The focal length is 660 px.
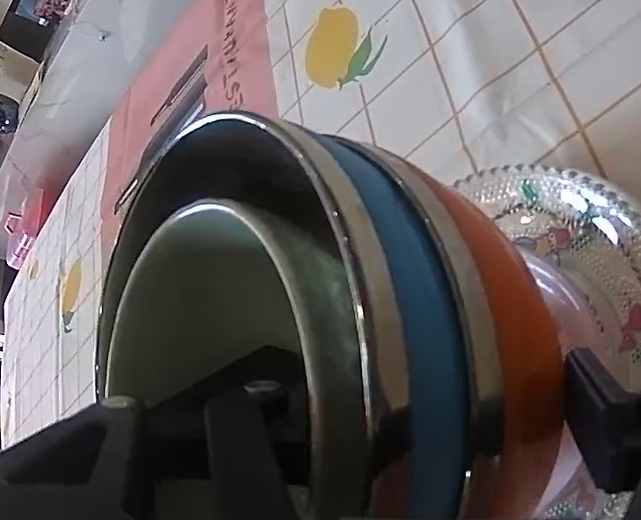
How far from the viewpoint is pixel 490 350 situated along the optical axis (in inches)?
4.11

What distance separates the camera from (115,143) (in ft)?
2.162

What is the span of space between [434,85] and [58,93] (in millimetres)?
1856

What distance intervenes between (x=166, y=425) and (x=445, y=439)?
43mm

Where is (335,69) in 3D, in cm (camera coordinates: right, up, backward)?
(0.7, 10.6, -36.1)

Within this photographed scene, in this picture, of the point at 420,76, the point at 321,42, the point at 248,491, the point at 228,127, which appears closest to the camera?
the point at 248,491

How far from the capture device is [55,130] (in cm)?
200.0

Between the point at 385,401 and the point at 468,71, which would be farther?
the point at 468,71

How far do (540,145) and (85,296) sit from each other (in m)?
0.507

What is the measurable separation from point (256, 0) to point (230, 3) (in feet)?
0.168

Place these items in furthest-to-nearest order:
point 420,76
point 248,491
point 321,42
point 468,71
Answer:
1. point 321,42
2. point 420,76
3. point 468,71
4. point 248,491

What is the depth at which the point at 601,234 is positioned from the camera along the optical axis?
0.637 ft

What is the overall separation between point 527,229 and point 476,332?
129 mm

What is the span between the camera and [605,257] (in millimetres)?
192

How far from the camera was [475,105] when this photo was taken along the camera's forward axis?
268 millimetres

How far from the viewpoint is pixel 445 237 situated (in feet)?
0.367

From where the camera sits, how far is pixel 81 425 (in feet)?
0.295

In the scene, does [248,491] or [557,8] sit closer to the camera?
[248,491]

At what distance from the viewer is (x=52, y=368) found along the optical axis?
680 millimetres

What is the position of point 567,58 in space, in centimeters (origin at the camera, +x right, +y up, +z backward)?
(9.4, 7.8, -23.4)

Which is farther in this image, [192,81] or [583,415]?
[192,81]

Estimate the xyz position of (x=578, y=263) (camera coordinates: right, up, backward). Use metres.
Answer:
(0.083, -0.002, -0.203)

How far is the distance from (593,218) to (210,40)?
40.6cm
